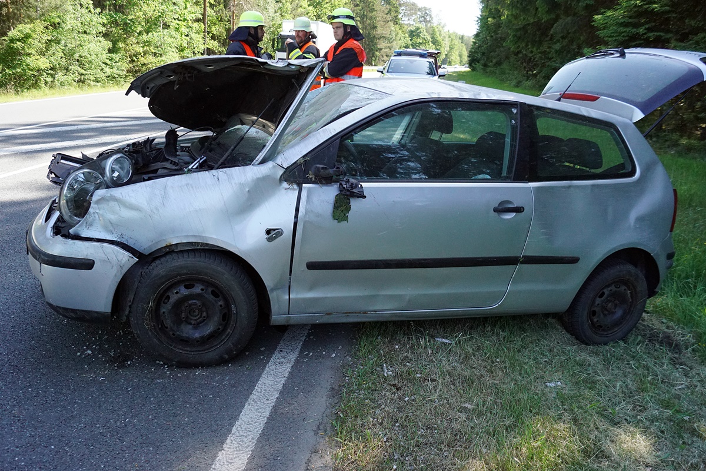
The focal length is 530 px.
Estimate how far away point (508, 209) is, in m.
2.764
